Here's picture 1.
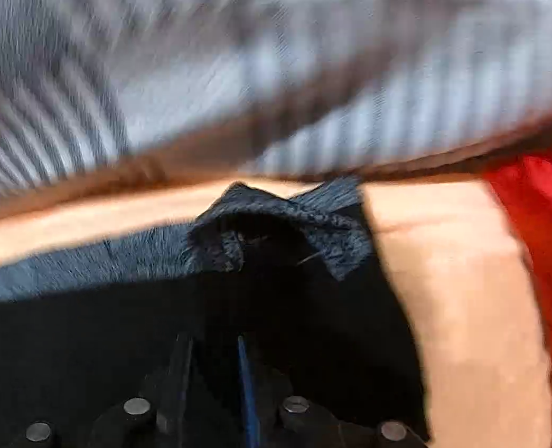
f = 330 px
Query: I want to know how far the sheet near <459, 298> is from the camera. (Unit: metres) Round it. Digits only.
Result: 0.15
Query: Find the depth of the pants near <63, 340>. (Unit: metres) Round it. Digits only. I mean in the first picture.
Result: 0.13
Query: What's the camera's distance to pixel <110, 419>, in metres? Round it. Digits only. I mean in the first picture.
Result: 0.06
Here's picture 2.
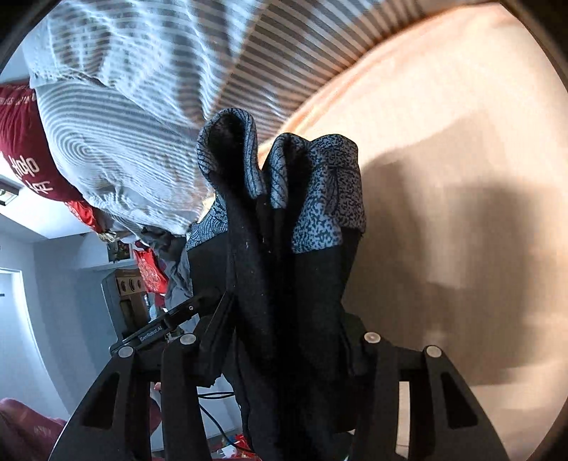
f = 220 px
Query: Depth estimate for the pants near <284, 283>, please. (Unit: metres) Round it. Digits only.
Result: 0.10
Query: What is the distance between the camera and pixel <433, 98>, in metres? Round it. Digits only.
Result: 0.12
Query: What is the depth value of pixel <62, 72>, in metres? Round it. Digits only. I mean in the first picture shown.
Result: 0.10
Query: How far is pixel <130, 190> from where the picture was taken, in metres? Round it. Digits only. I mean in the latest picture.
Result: 0.55
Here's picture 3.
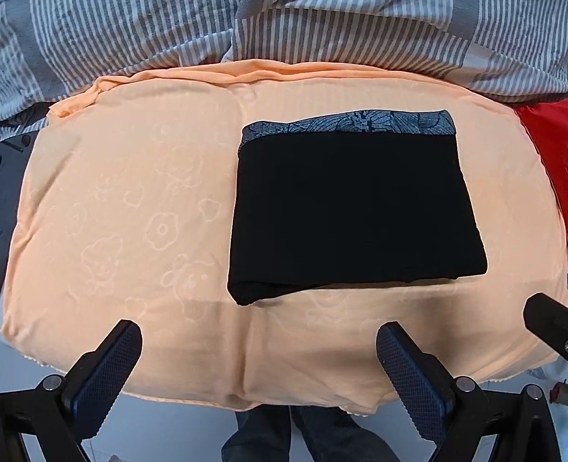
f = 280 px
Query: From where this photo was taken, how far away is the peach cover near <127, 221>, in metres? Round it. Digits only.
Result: 0.34
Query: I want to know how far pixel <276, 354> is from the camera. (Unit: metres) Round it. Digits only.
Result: 0.30
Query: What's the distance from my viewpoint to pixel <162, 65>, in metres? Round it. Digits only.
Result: 0.40
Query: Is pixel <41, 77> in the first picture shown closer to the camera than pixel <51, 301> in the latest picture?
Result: yes
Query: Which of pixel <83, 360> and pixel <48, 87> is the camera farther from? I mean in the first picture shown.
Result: pixel <83, 360>
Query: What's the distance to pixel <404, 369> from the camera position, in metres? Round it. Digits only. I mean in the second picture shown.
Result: 0.06
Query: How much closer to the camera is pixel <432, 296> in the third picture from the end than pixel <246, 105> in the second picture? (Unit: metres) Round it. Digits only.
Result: 0.11
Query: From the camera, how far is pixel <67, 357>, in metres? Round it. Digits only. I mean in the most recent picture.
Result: 0.28
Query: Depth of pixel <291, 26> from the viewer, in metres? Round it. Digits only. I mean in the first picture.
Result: 0.10
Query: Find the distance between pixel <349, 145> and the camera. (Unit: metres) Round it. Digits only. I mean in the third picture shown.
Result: 0.30
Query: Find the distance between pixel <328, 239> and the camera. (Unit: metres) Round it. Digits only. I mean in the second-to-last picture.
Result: 0.08
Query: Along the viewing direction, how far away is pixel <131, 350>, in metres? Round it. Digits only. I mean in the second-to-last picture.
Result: 0.06
